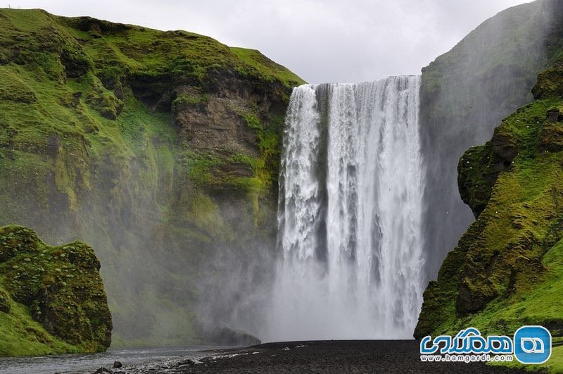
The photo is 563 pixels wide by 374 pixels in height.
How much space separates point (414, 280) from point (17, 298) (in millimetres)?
41148

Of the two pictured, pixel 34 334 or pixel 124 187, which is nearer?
pixel 34 334

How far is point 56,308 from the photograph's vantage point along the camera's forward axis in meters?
52.9

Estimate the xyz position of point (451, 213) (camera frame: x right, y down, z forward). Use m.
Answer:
(19.14, 2.93, 74.25)

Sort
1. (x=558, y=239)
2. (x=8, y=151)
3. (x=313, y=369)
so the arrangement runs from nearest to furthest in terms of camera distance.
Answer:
(x=313, y=369), (x=558, y=239), (x=8, y=151)

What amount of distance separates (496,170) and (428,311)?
1368cm

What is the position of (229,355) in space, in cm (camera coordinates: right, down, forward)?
(-352, 1143, 4481)

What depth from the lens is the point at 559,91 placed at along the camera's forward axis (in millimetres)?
58344

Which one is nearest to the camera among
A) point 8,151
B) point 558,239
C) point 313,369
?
point 313,369

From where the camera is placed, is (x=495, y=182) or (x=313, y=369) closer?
(x=313, y=369)

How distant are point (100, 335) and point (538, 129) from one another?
40.6 meters

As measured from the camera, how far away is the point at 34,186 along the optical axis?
6725 cm

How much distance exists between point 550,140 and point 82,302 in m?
40.5

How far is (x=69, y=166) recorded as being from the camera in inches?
2815

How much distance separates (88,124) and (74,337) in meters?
33.5

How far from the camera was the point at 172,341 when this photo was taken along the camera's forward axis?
72.2m

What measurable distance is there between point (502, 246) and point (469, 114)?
3215 cm

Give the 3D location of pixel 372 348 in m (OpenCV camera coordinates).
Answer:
(6.09, 10.81, 44.03)

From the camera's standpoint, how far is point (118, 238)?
7581 cm

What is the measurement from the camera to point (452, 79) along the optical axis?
78688 millimetres

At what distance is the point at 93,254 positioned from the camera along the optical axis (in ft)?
191

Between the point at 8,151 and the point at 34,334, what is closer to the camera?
the point at 34,334

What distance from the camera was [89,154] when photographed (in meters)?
75.5
